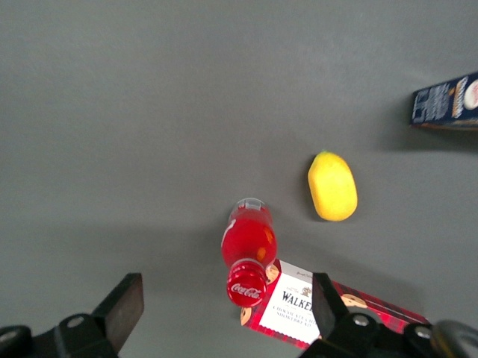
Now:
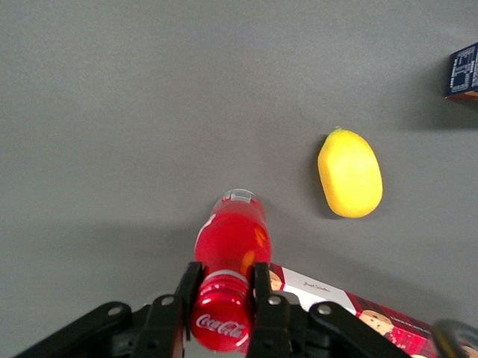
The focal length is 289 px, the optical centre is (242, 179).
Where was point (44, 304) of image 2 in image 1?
[87, 289]
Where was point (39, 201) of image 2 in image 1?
[84, 207]
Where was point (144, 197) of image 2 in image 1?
[169, 203]
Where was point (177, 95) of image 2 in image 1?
[196, 122]
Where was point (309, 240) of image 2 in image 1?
[301, 238]
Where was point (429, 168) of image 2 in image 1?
[397, 181]
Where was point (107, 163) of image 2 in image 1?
[139, 176]
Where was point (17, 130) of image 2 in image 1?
[68, 150]
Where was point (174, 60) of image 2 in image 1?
[194, 95]
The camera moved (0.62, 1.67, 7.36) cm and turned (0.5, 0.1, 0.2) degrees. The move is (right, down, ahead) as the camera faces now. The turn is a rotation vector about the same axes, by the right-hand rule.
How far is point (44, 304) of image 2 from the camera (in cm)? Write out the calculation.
Same point in image 1: (87, 289)
Lens distortion: small
Corrected for the turn = (87, 289) rotated by (-0.5, -0.1, -0.2) degrees = (86, 293)
Shift in x = 86 − 44 = 42 px
Pixels from centre = 86 − 242 = -156 px
Depth = (focal length × move right − pixels from centre × move ahead) ÷ shift = (289 × 0.62 − (-156) × 7.36) ÷ 42 = (179.18 − (-1148.16)) ÷ 42 = 1327.34 ÷ 42 = 31.6 cm
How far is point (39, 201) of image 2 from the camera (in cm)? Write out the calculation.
Same point in image 1: (84, 207)
Lens distortion: small
Corrected for the turn = (84, 207) rotated by (-0.5, -0.1, -0.2) degrees = (83, 210)
Shift in x = 83 − 39 = 44 px
Pixels from centre = 83 − 242 = -159 px
Depth = (focal length × move right − pixels from centre × move ahead) ÷ shift = (289 × 0.62 − (-159) × 7.36) ÷ 44 = (179.18 − (-1170.24)) ÷ 44 = 1349.42 ÷ 44 = 30.7 cm
